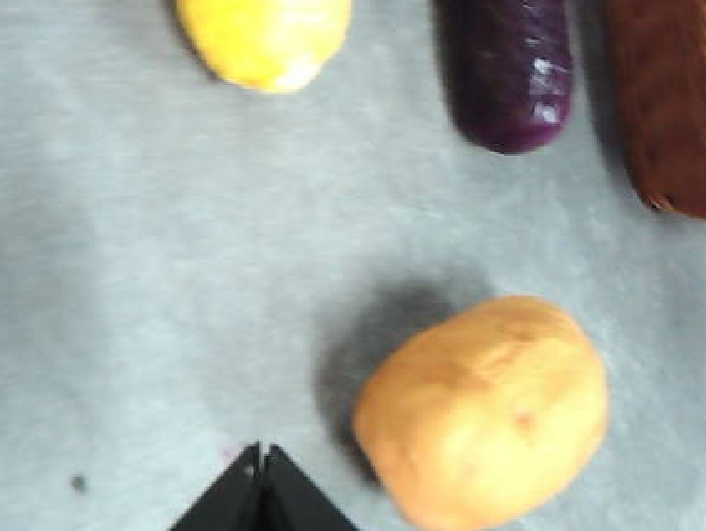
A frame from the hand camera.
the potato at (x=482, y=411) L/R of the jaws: right
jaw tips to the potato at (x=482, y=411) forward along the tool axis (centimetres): 6.6
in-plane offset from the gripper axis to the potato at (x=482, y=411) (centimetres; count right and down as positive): 5.9, 2.2
